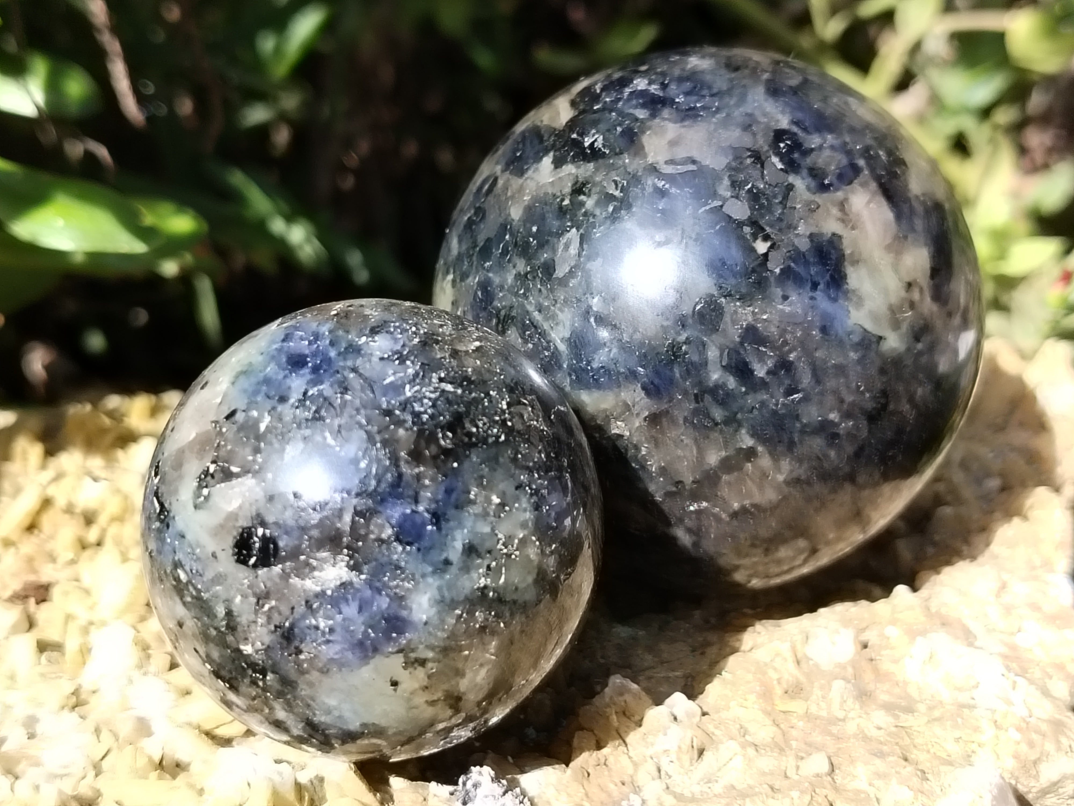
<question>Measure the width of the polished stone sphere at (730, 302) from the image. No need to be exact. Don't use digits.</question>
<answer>Six centimetres.</answer>
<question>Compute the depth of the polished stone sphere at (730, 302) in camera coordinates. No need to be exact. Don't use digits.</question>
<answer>Sixteen centimetres.</answer>
